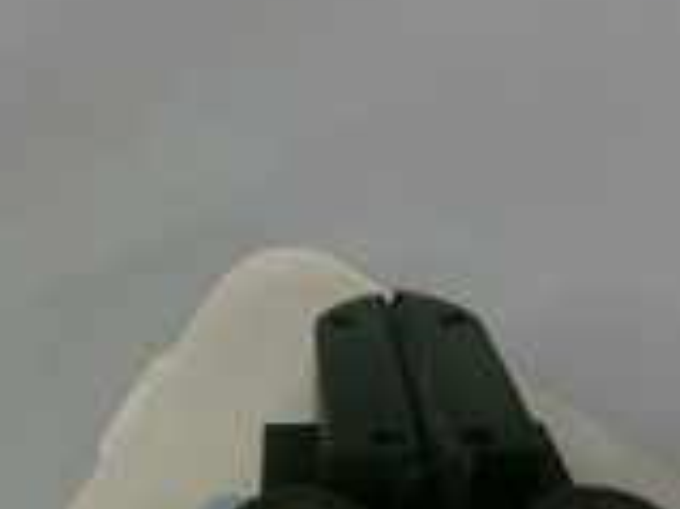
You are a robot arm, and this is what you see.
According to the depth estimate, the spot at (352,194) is 14.8 cm from the camera.
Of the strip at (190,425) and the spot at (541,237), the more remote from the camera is the spot at (541,237).
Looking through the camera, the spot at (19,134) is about 15.9 cm away.
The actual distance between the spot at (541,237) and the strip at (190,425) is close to 6.1 cm.
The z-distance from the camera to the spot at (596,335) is 13.8 cm.
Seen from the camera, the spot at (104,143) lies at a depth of 15.6 cm.
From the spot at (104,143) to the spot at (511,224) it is 6.8 cm.
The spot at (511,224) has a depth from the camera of 14.3 cm.
